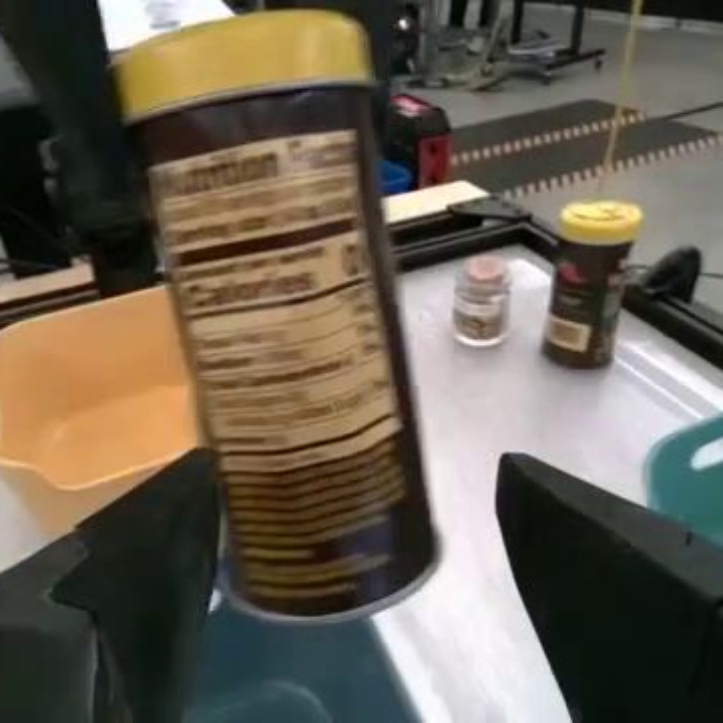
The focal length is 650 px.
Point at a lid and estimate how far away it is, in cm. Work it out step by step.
Pixel: (278, 49)
Endpoints: (117, 79), (367, 39)
Size in the image = sqrt((367 - 117)^2 + (79 - 39)^2) = 253 px
Actual size: about 4.3 cm
Distance from the camera = focal length * actual size / size in the image = 650 * 4.3 / 253 = 11.0 cm
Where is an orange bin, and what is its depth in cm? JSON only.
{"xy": [81, 408], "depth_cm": 44.8}
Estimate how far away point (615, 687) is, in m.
0.074
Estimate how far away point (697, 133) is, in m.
3.221
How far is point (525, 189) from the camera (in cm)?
282.7
